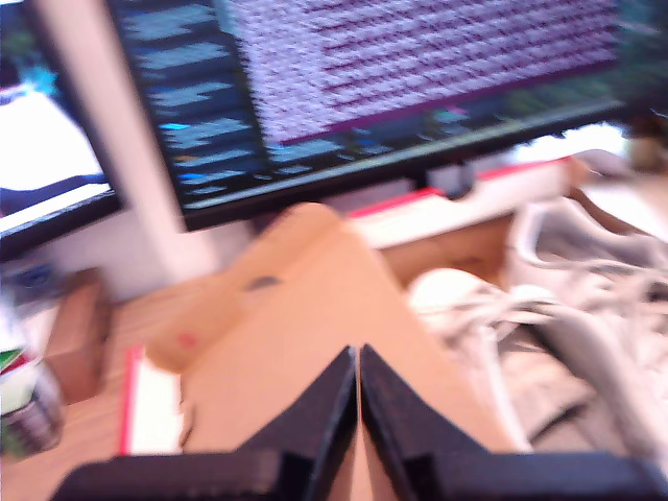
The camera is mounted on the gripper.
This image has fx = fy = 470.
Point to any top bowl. not visible
Point to any white shoes, then give the depth in mm. (553, 314), 283 mm
